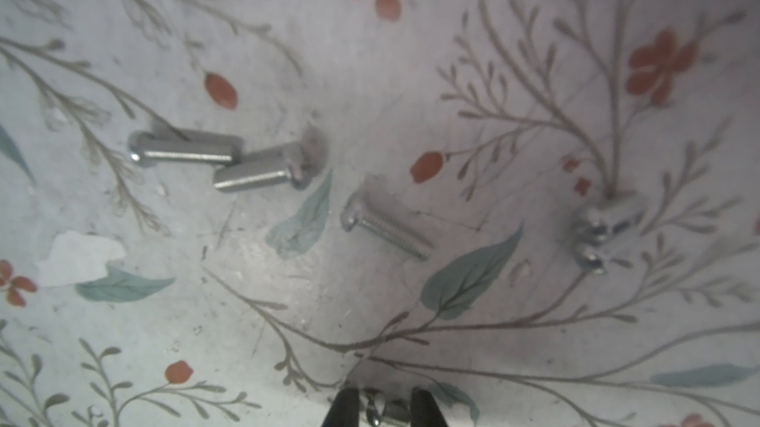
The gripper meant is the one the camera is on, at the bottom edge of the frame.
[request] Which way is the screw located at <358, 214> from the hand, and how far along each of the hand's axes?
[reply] That's 1cm to the left, 6cm up and 1cm forward.
